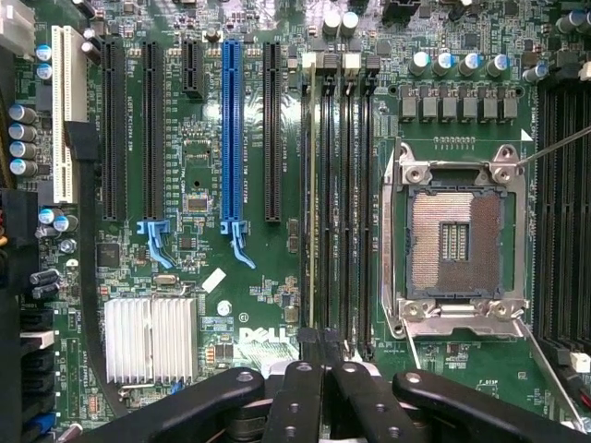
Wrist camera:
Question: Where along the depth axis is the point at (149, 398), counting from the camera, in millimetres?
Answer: ~193 millimetres

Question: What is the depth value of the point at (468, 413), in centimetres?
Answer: ~8.5 centimetres

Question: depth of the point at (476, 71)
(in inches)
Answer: ~7.5 inches

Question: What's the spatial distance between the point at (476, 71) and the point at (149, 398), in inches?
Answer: ~9.7 inches

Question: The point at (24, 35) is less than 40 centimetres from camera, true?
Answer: Yes

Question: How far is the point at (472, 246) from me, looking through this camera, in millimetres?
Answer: ~190 millimetres

